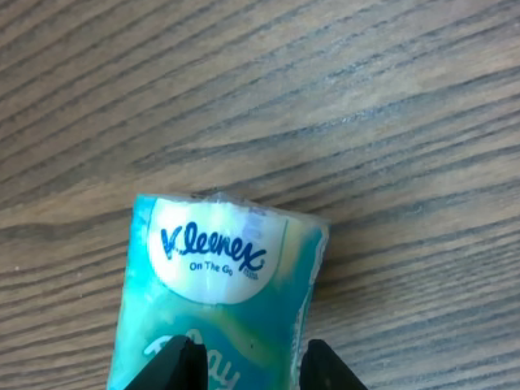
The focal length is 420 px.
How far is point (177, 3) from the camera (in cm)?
13.4
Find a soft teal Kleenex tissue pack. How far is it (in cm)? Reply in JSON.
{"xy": [224, 259], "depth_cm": 10.2}
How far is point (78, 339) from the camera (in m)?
0.14
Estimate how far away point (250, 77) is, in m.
0.13
